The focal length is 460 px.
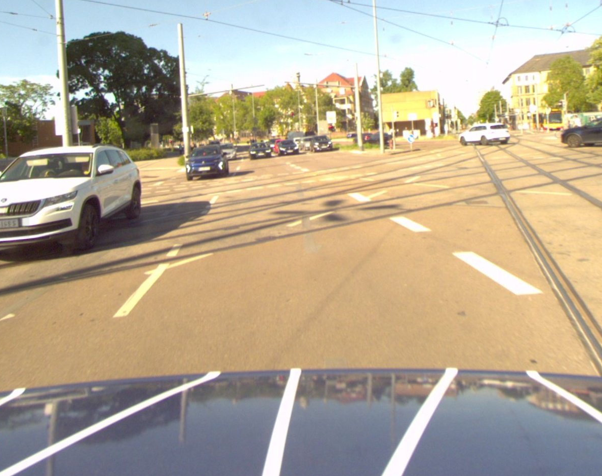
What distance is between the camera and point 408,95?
7351 centimetres

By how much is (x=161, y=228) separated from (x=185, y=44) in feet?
90.1

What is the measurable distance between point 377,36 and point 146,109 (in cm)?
4781

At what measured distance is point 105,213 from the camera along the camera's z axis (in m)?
8.17

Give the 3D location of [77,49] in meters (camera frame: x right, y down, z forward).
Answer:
(-34.61, -28.77, 66.31)

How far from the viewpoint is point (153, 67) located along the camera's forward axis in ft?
238

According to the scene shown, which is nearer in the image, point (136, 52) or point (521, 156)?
point (521, 156)

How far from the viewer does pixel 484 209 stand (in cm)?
972

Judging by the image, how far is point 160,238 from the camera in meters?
8.58

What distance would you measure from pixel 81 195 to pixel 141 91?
6602 centimetres

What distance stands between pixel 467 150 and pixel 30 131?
41555 mm

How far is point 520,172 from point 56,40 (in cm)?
1959

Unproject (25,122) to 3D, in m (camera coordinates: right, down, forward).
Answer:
(-27.14, -11.29, 43.60)

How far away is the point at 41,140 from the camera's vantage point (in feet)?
164

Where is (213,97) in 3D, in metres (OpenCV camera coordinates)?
(-8.24, -13.14, 41.72)

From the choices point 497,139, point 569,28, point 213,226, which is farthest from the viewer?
point 497,139

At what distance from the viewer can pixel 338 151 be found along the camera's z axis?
39.1 m

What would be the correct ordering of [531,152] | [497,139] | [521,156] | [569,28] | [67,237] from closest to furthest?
[67,237] → [569,28] → [521,156] → [531,152] → [497,139]

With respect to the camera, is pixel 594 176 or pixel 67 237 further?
pixel 594 176

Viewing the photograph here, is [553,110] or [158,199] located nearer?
[158,199]

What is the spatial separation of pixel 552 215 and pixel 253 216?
19.4 ft

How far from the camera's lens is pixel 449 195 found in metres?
11.9

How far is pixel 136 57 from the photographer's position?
6427 centimetres
